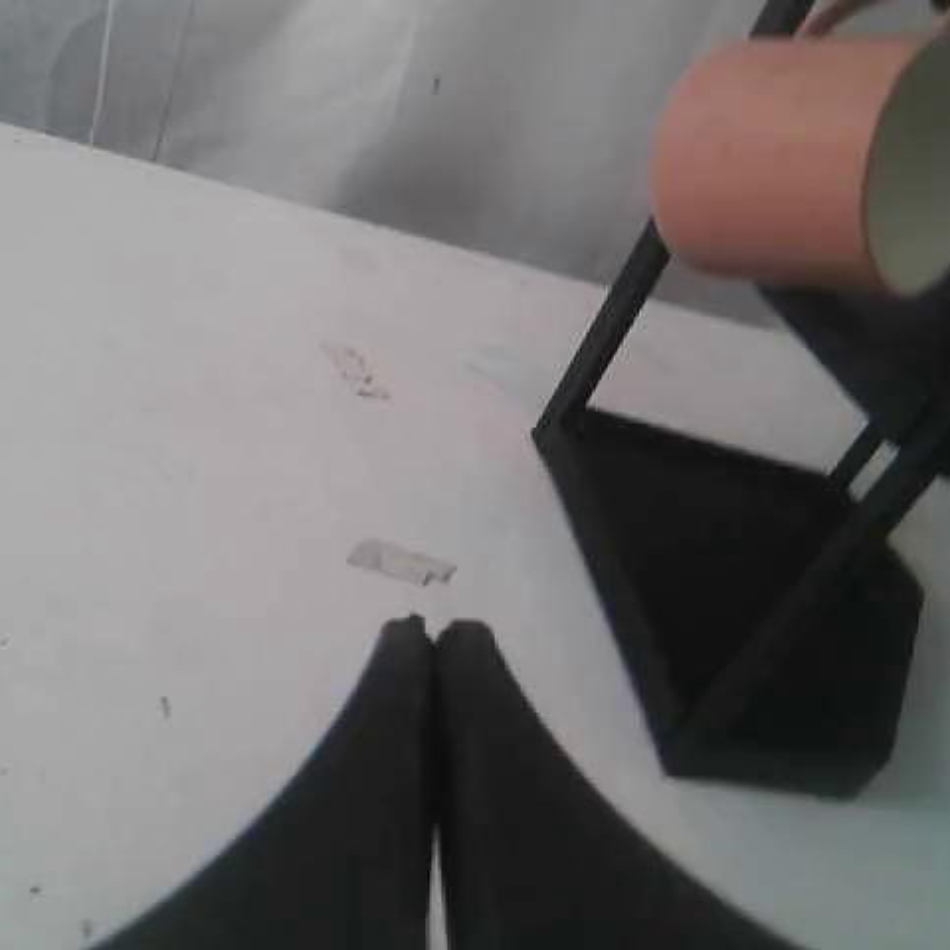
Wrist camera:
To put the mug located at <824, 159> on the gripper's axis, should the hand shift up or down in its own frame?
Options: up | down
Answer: up
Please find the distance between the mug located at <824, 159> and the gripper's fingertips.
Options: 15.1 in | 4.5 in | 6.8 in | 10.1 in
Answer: 10.1 in
